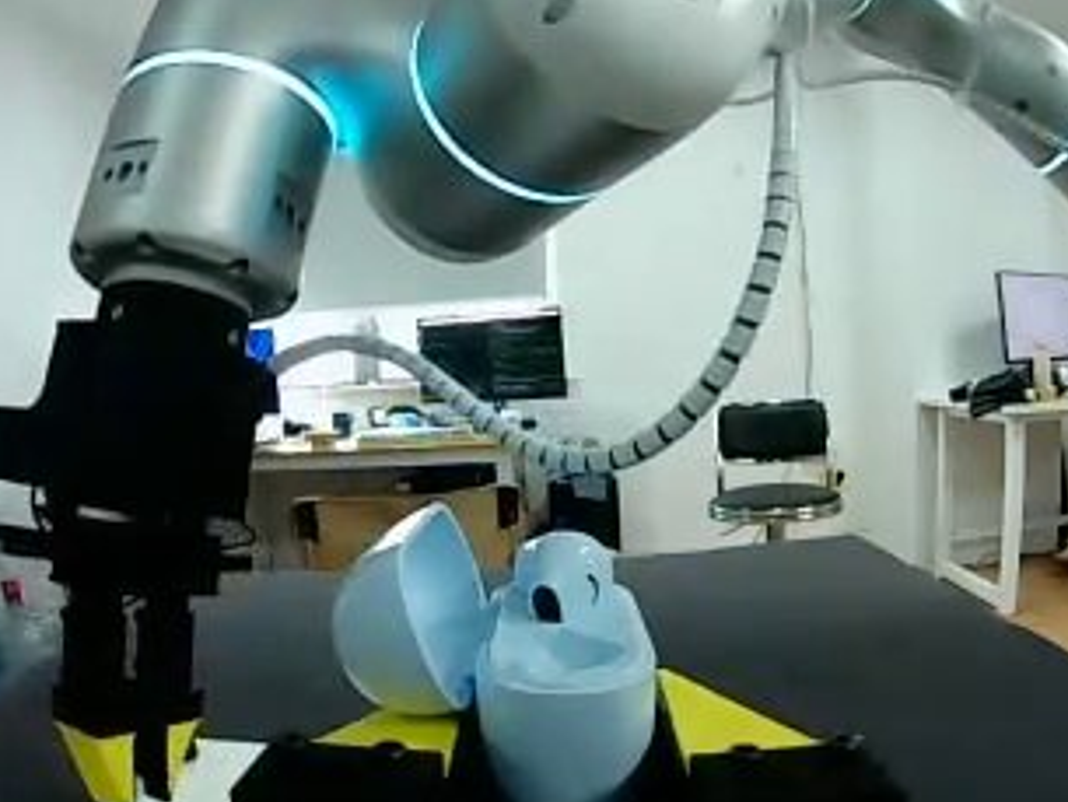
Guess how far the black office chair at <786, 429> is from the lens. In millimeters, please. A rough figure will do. 2020
